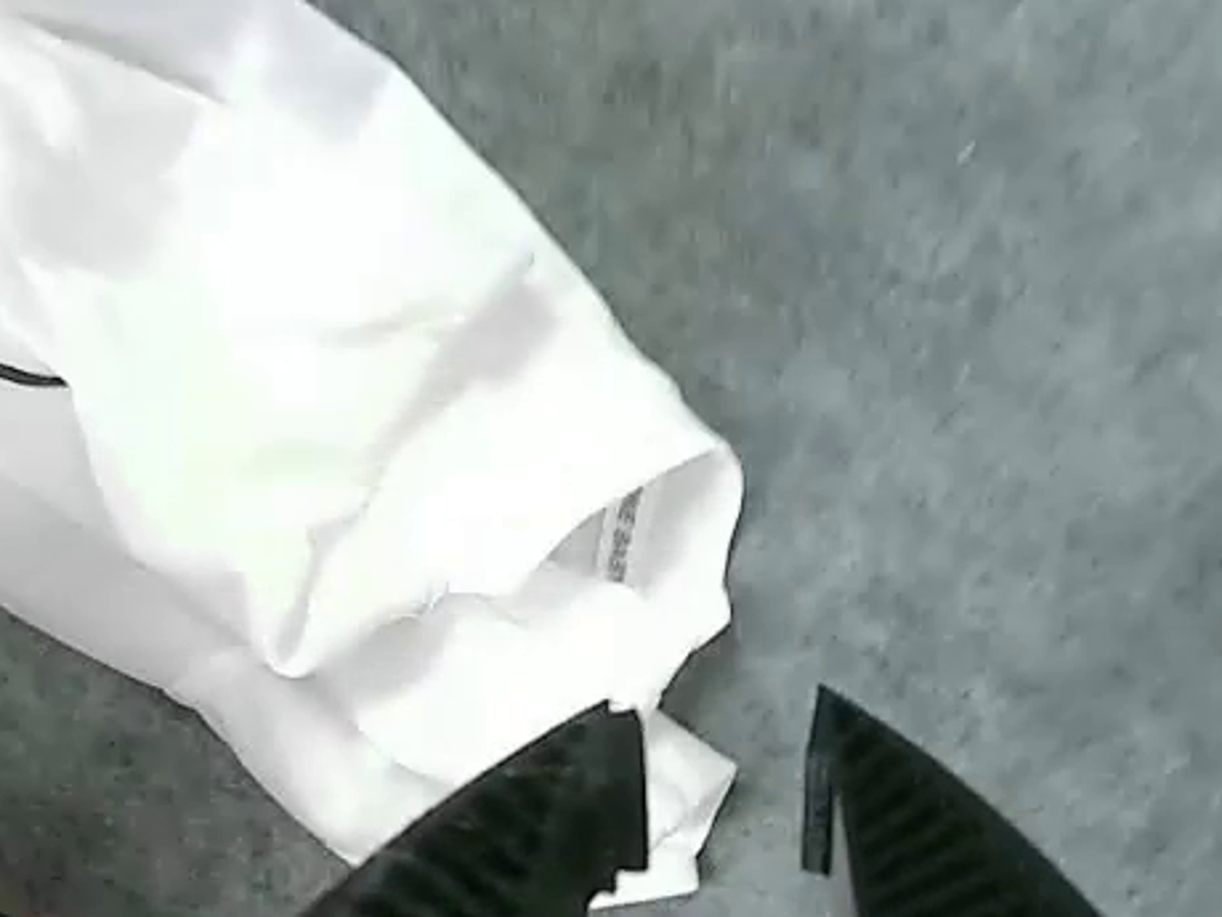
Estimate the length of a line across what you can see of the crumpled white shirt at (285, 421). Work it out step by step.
Physical size ≈ 13.4 cm
Edges: (111, 664), (476, 158)
Apparent size = sqrt((476 - 111)^2 + (664 - 158)^2) = 624 px
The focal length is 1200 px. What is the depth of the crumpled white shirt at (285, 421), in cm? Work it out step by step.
Distance from the camera = focal length * physical size / apparent size = 1200 * 13.4 / 624 = 25.8 cm
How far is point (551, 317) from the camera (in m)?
0.25
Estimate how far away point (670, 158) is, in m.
0.24
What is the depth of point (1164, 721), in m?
0.26
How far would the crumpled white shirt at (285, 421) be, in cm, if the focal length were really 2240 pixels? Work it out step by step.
Distance from the camera = focal length * physical size / apparent size = 2240 * 13.4 / 624 = 48.1 cm
